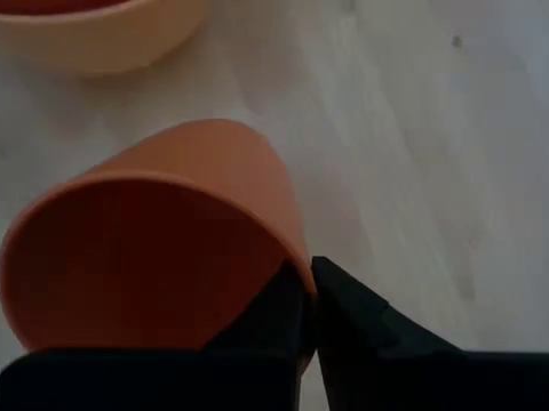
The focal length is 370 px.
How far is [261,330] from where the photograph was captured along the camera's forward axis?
63 millimetres

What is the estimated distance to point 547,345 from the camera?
0.24 meters

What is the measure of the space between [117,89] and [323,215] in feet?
0.51

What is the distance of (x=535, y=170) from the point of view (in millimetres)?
236

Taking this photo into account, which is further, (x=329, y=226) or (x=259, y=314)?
(x=329, y=226)

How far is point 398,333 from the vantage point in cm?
6.2

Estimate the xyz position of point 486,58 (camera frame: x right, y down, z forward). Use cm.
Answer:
(13.5, -9.4, 23.6)

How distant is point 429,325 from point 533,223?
0.09 metres

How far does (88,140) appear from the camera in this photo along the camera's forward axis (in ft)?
0.78

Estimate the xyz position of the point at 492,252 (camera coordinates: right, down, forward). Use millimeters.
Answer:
(139, 30, 236)

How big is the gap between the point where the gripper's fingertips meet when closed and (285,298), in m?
0.03

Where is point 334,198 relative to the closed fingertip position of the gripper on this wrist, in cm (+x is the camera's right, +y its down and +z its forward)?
(2.9, -2.3, 12.7)

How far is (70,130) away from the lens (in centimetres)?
23.7

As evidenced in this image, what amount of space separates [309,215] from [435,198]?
0.265 ft

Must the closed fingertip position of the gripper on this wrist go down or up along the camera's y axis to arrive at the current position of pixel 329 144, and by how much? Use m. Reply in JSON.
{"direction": "up", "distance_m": 0.058}

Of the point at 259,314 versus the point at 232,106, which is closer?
the point at 259,314

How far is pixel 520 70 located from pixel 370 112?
0.10 meters

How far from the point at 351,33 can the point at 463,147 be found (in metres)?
0.10

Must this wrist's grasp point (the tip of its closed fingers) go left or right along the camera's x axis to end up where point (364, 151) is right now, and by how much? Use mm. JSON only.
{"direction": "right", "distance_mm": 47}

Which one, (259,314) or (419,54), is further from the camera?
(419,54)

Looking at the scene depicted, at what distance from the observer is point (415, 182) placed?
236 millimetres

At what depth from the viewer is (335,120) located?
23.6 centimetres

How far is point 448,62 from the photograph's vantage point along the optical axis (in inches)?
9.28

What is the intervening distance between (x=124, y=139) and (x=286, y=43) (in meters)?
0.12

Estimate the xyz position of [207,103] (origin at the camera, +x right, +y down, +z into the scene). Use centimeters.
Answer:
(-4.3, -6.5, 23.7)
